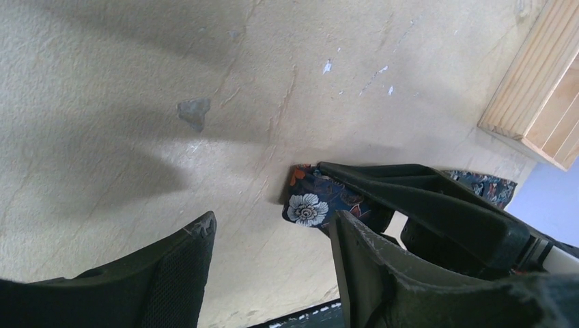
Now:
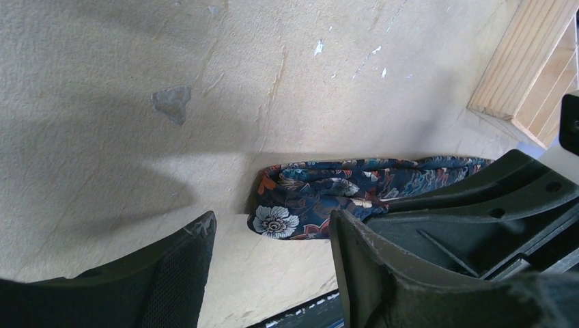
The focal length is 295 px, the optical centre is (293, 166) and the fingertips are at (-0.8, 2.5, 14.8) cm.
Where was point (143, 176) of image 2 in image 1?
[164, 175]
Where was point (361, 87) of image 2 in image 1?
[368, 103]
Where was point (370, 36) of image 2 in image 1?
[377, 57]
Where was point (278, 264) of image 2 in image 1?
[283, 267]
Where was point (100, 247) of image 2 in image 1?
[124, 236]
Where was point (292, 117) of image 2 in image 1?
[301, 129]
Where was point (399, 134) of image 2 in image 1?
[407, 149]
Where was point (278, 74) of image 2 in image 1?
[289, 90]
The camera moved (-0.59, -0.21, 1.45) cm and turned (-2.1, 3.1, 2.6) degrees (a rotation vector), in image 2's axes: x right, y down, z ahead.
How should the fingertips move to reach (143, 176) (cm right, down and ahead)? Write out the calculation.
Same point in image 1: (164, 175)
Lens distortion: small
Without the rotation = (164, 175) rotated by (2.1, -3.1, -2.6) degrees = (145, 171)
Parallax in y = 171 - 176 = -5 px, too small to triangulate
Depth by eye ≈ 13.1 cm
Right of the camera = (x - centre x) * depth / focal length = (143 - 293) * 13.1 / 295 = -6.7 cm
Down from the camera = (y - centre y) * depth / focal length = (176 - 166) * 13.1 / 295 = 0.4 cm
Offset = (right, down, depth) - fingertips = (-6.7, 0.4, 13.1) - (-0.8, 2.5, 14.8) = (-5.9, -2.1, -1.7) cm
Is that point where the fingertips would close? no
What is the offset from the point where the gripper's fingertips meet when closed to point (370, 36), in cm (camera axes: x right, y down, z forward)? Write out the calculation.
Same point in image 1: (377, 57)
Lens distortion: small
Without the rotation = (377, 57) rotated by (2.1, -3.1, -2.6) degrees = (356, 43)
Parallax in x = 356 - 370 = -14 px
Pixels from centre = 356 - 293 = 63 px
Depth = (focal length * move right - pixels from centre * move ahead) / parallax = (295 * (-0.59) - 63 * 1.45) / (-14) = (-174.05 - 91.35) / (-14) = -265.4 / (-14) = 19.0 cm
Right of the camera = (x - centre x) * depth / focal length = (370 - 293) * 19.0 / 295 = 5.0 cm
Down from the camera = (y - centre y) * depth / focal length = (36 - 166) * 19.0 / 295 = -8.4 cm
Offset = (right, down, depth) - fingertips = (5.0, -8.4, 19.0) - (-0.8, 2.5, 14.8) = (5.8, -10.9, 4.2) cm
Is that point where the fingertips would close? no
